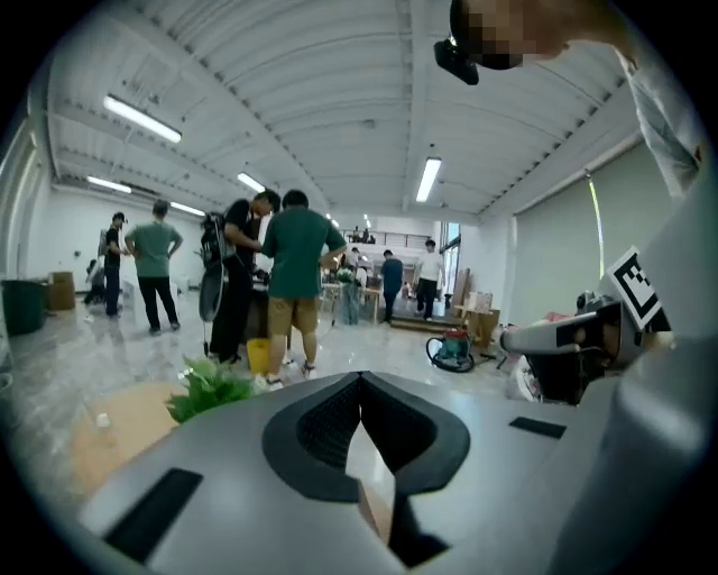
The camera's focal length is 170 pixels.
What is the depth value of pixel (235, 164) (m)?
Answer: 2.30 meters
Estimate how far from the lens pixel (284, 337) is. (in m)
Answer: 1.20 meters
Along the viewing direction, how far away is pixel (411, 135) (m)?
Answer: 1.51 meters
